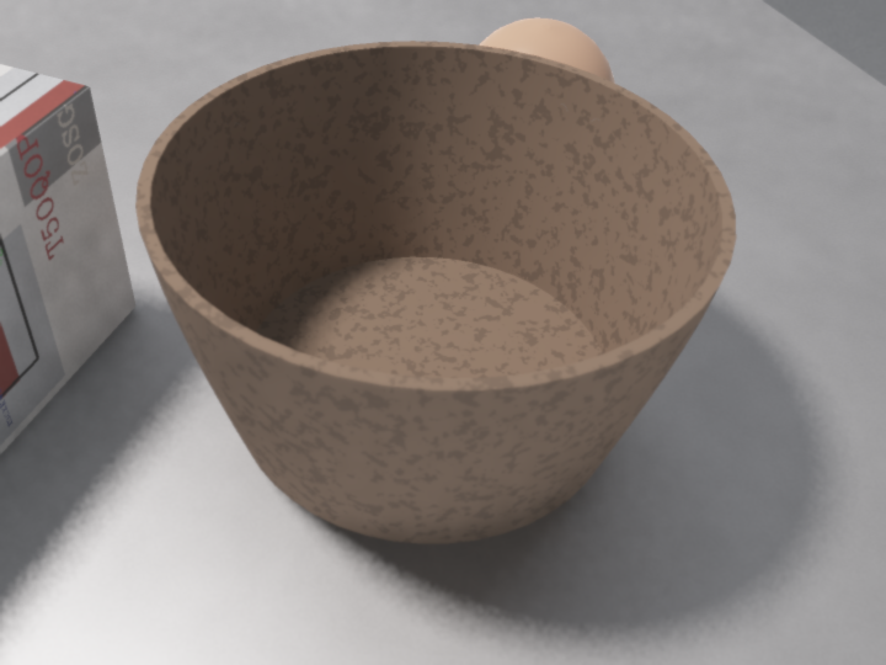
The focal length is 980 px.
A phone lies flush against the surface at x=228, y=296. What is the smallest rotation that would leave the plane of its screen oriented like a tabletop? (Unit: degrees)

76°

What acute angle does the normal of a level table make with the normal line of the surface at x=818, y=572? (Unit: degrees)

0°

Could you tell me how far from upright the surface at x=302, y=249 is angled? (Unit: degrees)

14°

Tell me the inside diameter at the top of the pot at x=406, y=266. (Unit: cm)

13.5 centimeters

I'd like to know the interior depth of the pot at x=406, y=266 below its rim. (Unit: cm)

6.7 centimeters

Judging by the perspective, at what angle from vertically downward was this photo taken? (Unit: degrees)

47°

